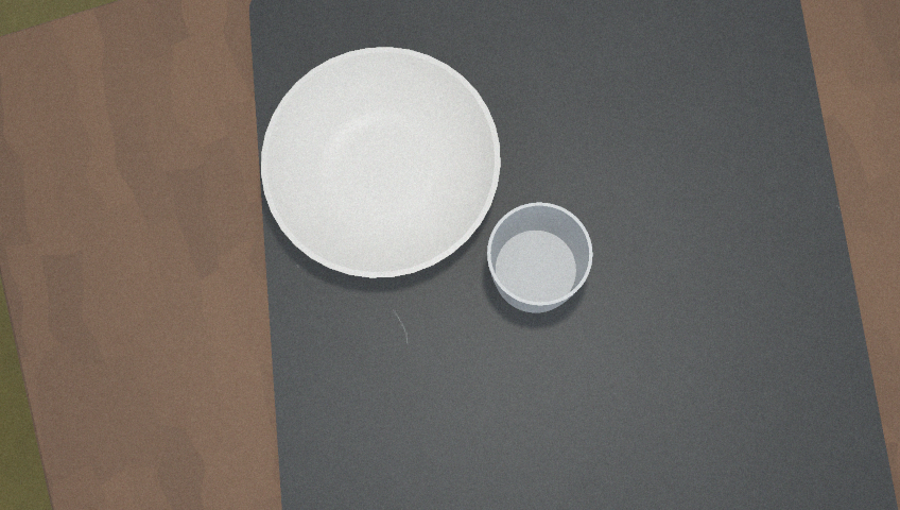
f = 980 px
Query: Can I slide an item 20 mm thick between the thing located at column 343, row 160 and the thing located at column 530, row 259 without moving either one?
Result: nope
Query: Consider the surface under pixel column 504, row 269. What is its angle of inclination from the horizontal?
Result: 0 degrees
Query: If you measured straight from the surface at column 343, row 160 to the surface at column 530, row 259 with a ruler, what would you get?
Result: 119 mm
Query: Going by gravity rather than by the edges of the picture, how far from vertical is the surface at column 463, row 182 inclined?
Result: 52 degrees
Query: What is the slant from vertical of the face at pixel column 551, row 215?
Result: 3 degrees
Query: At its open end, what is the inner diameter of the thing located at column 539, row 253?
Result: 50 mm
